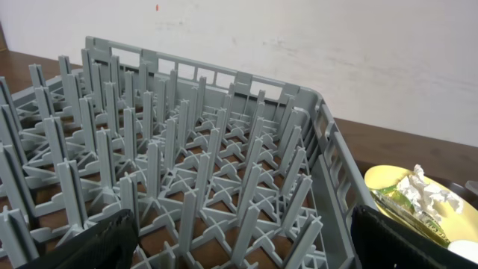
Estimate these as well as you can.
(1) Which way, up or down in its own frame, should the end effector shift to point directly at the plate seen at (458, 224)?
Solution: Down
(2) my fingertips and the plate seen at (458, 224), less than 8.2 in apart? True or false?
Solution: False
